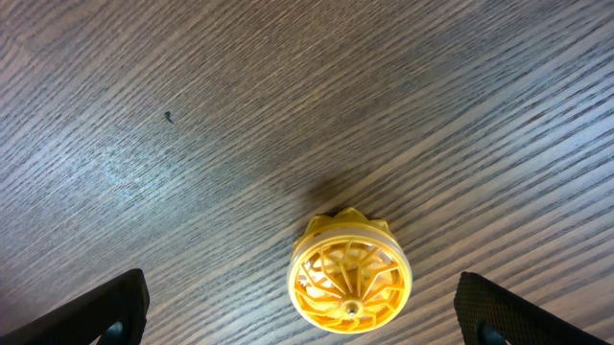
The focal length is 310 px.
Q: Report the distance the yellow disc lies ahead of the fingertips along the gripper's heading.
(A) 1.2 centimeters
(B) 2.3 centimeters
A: B
